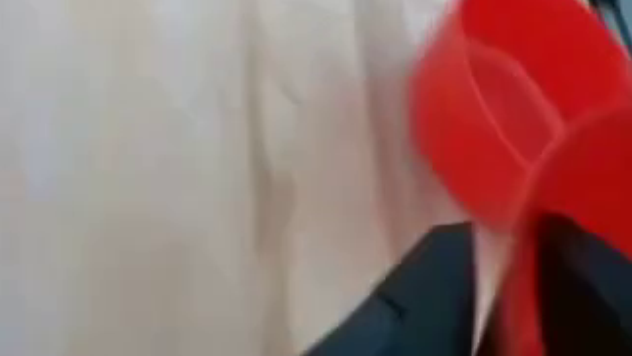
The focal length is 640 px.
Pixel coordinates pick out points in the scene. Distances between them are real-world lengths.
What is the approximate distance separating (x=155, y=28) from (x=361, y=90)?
0.247ft

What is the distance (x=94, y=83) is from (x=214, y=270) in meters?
0.062

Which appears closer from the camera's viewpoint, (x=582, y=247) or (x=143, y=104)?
(x=582, y=247)

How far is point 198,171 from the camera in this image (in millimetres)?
193

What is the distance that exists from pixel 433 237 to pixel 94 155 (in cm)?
11.5

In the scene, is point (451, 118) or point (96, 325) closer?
point (96, 325)

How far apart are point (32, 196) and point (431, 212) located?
12.7 cm

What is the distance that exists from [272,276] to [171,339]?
0.033 m

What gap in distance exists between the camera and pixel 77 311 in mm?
164

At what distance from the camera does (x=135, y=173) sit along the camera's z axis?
18.4 centimetres

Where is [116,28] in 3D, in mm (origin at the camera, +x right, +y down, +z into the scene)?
(-58, -45, 199)

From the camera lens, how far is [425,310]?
0.071 m

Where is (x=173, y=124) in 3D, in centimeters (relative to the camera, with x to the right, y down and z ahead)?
(-4.0, -1.6, 19.5)

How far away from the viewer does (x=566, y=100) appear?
0.923 ft

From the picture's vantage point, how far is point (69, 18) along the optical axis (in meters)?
0.193

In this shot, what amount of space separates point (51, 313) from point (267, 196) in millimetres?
65

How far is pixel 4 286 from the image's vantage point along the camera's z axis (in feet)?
0.521

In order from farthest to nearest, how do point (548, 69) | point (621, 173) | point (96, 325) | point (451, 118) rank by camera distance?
point (548, 69) > point (451, 118) > point (96, 325) > point (621, 173)

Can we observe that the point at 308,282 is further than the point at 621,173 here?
Yes

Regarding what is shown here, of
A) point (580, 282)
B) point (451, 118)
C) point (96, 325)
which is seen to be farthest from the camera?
point (451, 118)

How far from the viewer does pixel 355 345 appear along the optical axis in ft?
0.213

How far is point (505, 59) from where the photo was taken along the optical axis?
28.3cm

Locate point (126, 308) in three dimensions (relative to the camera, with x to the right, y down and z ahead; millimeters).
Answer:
(-45, 31, 169)
